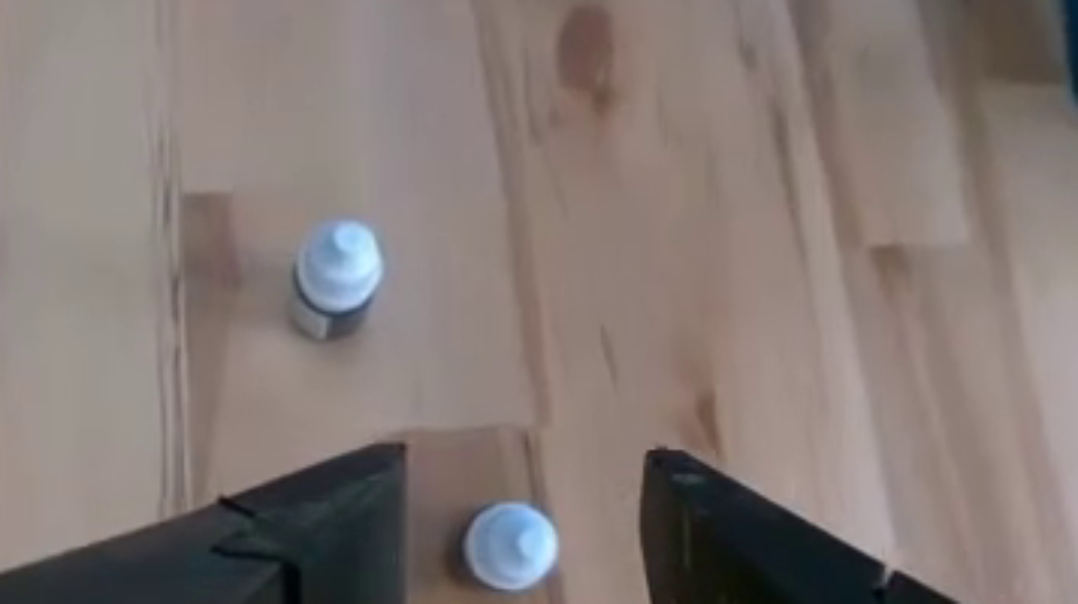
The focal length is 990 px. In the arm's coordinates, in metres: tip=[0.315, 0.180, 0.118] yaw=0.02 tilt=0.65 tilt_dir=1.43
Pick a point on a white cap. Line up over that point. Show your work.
White cap: at (508, 533)
Going straight down, the gripper lands at: (424, 552)
Offset right in the image ~ 0.013 m
Offset up in the image ~ 0.001 m
Image right, in the arm's axes = (cos(yaw), sin(yaw)) = (cos(0.02), sin(0.02)) = (1.000, 0.020)
Image up, in the arm's axes = (-sin(yaw), cos(yaw)) = (-0.020, 1.000)
Move = offset right * image right + offset up * image up = 0.013 * (1.000, 0.020) + 0.001 * (-0.020, 1.000) = (0.013, 0.001) m
New position = tip + move = (0.315, 0.180) + (0.013, 0.001) = (0.328, 0.181) m
Length of the move = sqrt(0.013**2 + 0.001**2) = 0.013 m
Lined up already (within 0.02 m)? 0.013 < 0.02, so yes
